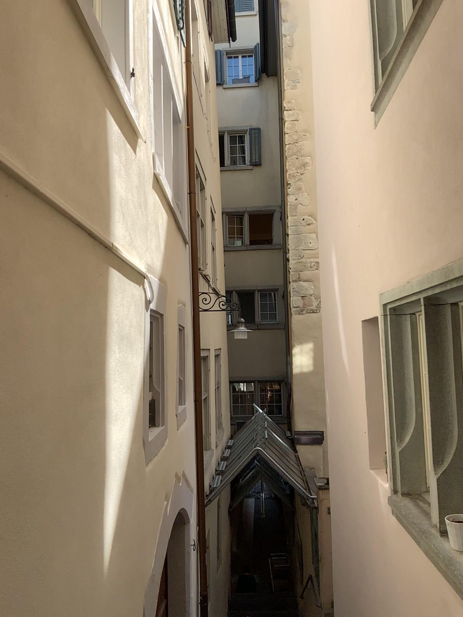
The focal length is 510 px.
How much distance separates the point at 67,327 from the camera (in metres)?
2.04

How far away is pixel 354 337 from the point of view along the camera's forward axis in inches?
183

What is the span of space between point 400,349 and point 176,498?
2567mm

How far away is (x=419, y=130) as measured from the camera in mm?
2566

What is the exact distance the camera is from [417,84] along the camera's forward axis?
2.58m

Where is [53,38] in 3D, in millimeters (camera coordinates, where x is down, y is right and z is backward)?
(-1018, -681, -1952)

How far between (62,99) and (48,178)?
40 centimetres

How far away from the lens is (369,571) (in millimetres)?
3701

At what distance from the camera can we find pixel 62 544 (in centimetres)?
194

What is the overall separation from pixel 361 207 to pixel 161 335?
2.01 meters

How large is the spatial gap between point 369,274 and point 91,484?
2.49 m

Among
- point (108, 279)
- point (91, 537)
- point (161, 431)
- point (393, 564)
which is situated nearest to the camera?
point (91, 537)

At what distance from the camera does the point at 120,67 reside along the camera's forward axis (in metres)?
3.21

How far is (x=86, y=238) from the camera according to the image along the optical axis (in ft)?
7.52

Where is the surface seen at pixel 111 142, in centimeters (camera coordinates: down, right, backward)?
(-90, -66, -281)

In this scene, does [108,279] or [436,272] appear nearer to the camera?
[436,272]

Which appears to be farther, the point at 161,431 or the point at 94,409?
the point at 161,431

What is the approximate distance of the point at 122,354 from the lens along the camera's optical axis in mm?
3004

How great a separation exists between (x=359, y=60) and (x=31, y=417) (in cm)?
360

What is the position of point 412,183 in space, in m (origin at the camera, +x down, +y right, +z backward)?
(-0.66, 0.95, -2.73)

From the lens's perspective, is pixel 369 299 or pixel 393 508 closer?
pixel 393 508

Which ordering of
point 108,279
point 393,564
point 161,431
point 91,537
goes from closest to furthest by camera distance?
point 91,537 → point 108,279 → point 393,564 → point 161,431

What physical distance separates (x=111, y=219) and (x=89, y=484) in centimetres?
131
